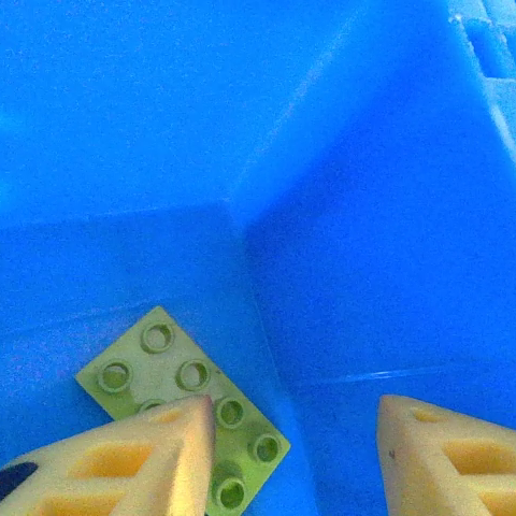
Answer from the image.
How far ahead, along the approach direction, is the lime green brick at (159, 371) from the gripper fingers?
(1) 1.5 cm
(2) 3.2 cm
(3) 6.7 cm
2
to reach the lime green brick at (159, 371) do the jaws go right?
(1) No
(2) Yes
1
